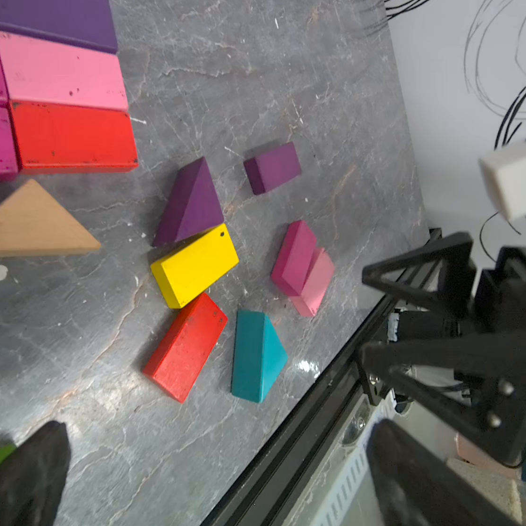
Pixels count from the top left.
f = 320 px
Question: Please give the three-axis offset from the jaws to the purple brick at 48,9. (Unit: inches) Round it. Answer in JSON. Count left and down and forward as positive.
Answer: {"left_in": 3, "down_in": -5, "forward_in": 5}

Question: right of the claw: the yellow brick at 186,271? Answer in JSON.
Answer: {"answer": false}

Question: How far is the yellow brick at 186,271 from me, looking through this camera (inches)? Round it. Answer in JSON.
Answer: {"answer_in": 8}

